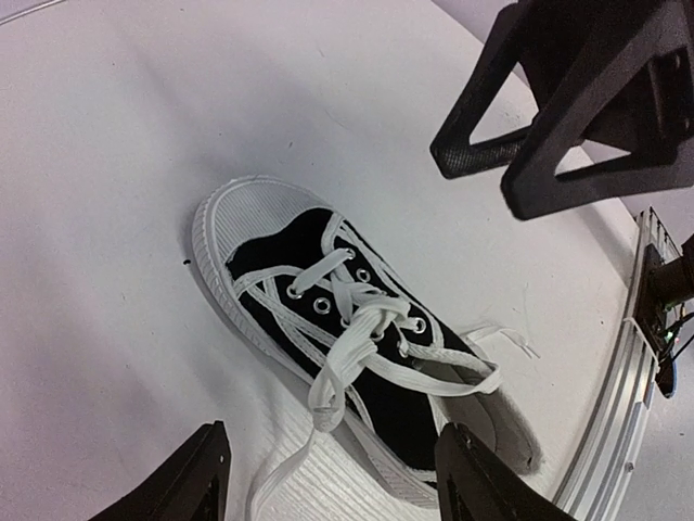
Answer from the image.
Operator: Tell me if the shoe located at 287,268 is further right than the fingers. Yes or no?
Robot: No.
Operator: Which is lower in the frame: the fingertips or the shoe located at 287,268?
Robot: The fingertips.
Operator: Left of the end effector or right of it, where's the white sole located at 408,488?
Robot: Right.
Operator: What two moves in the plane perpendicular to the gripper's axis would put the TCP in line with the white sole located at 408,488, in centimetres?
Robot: Right 3.9 centimetres, down 10.6 centimetres.
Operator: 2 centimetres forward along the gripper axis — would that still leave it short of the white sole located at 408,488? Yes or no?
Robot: Yes.
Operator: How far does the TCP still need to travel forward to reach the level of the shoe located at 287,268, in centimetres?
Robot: 10.4 centimetres.
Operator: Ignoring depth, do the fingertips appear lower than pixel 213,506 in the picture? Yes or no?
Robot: No.
